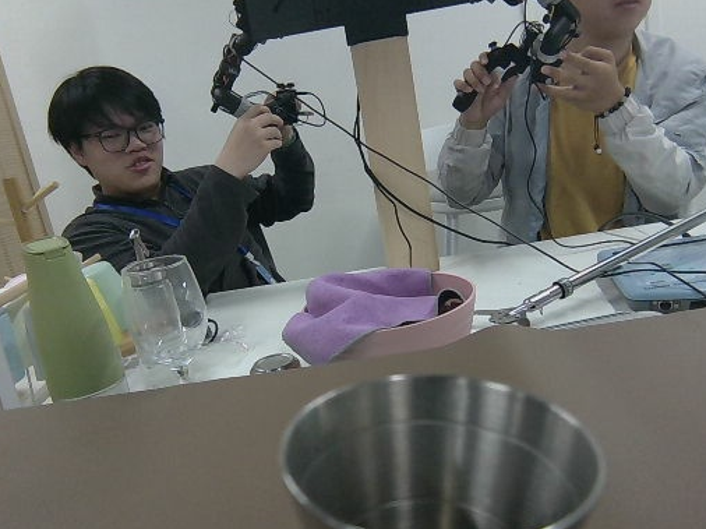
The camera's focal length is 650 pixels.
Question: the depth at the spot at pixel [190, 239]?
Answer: Roughly 44.1 in from the viewpoint.

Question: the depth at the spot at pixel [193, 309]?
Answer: Roughly 25.5 in from the viewpoint.

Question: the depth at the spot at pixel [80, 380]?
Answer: Roughly 24.5 in from the viewpoint.

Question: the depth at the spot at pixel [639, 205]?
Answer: Roughly 49.4 in from the viewpoint.

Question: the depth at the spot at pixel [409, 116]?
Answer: Roughly 42.7 in from the viewpoint.

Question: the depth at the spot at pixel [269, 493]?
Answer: Roughly 14.8 in from the viewpoint.

